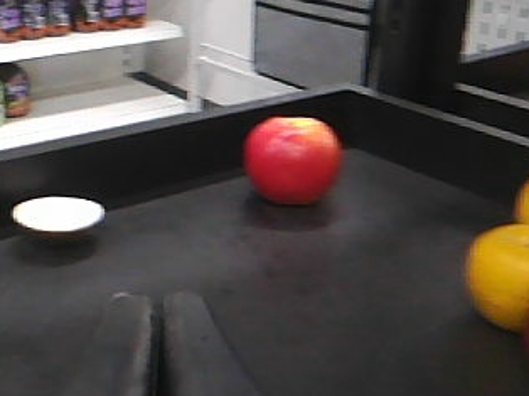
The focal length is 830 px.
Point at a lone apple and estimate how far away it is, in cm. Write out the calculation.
Location: (292, 159)
Edges: (245, 160), (341, 160)
Size in the image = 341 - 245 = 96 px
True size: about 9.6 cm
Distance from the camera = focal length * true size / size in the image = 830 * 9.6 / 96 = 83.0 cm
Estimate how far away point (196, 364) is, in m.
0.095
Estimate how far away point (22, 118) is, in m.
2.699
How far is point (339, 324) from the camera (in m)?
0.651
